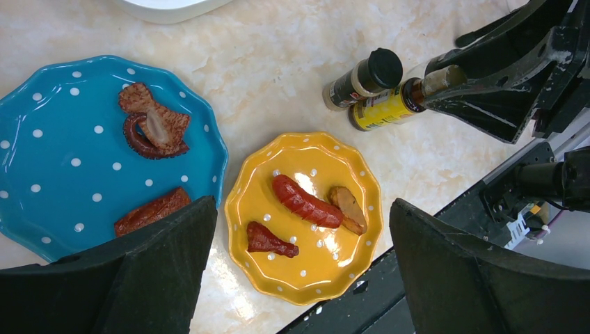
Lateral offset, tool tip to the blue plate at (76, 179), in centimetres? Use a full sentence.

With respect to the gripper tips, the lateral displacement of the blue plate at (76, 179) is 20.5 cm to the left.

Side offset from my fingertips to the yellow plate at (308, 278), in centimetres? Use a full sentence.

Taken left-right from the claw, the yellow plate at (308, 278) is located 1.0 cm to the right.

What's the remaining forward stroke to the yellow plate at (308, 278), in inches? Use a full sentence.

Depth-wise, along the approach, the yellow plate at (308, 278) lies in front of the fingers by 1.8 in.

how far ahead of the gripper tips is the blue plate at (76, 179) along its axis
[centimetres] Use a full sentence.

The forward offset of the blue plate at (76, 179) from the gripper's fingertips along the approach axis is 8.6 cm.

